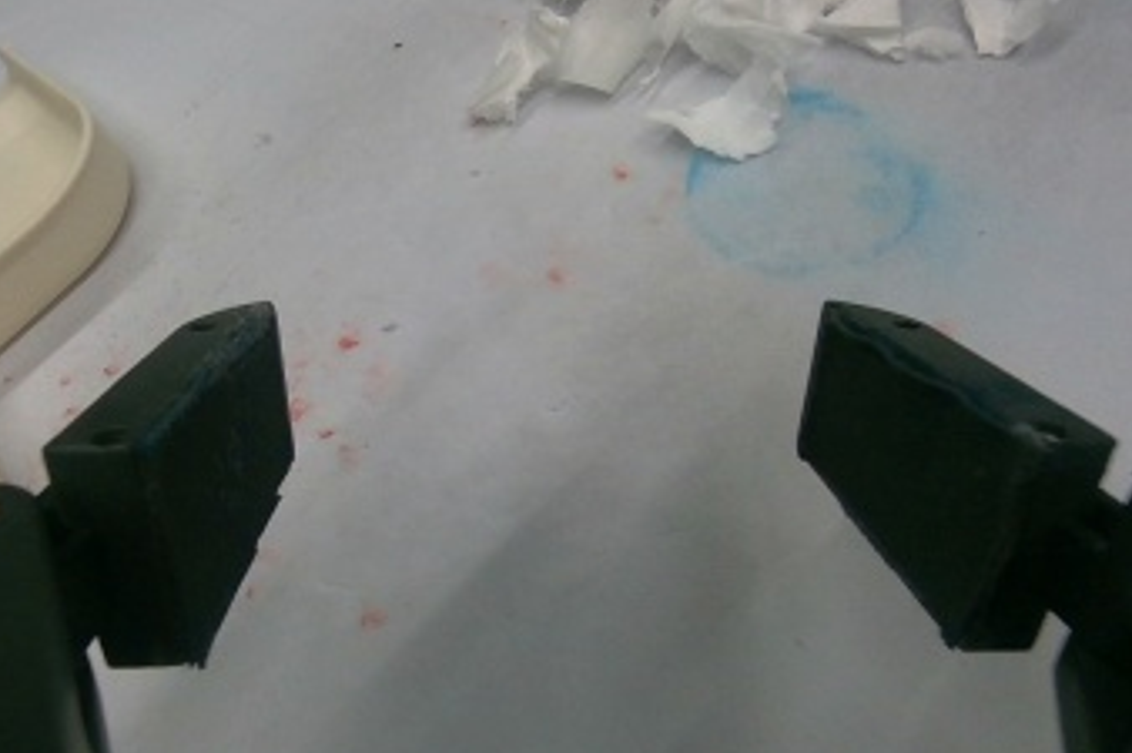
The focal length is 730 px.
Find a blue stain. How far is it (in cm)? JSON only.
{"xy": [832, 202], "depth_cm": 14.1}
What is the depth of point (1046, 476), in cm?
6.6
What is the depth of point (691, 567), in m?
0.12
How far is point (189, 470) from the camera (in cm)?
7.7
